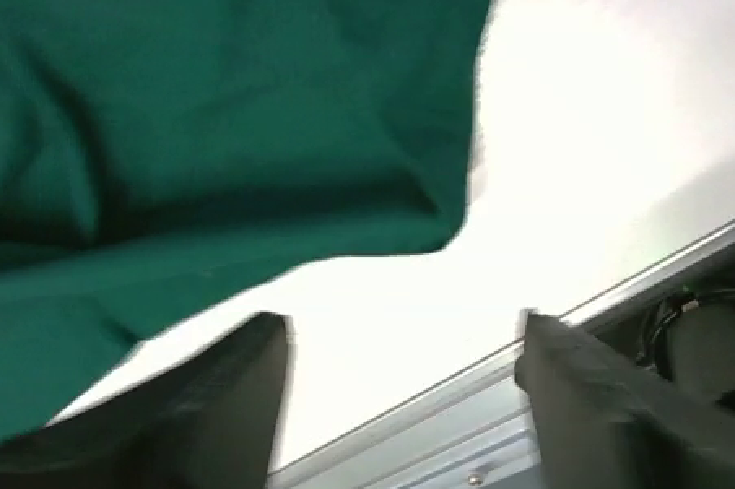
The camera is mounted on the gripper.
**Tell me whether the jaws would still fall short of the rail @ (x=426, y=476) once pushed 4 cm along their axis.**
Yes

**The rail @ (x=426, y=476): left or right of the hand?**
Right

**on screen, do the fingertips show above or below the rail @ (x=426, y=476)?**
Above

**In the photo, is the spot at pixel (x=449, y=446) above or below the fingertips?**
Below

